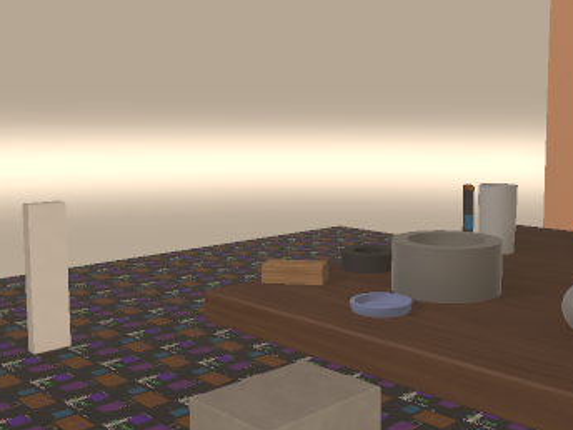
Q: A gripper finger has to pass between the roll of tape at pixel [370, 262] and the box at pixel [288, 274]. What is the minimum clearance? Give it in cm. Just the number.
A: 4.3
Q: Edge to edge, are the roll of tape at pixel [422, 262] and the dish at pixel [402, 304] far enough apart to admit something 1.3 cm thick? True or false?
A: True.
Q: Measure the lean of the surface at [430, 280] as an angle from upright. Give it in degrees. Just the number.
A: 0
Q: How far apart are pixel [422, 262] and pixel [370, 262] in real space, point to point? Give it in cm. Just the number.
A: 12.0
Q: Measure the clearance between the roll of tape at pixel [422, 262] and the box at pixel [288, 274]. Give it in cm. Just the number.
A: 6.6
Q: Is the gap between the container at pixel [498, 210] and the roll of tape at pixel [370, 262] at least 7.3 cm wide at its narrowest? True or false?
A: True.
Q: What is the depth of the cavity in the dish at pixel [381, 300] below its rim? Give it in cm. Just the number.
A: 0.6
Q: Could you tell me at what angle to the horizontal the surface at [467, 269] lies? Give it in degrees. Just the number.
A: 90
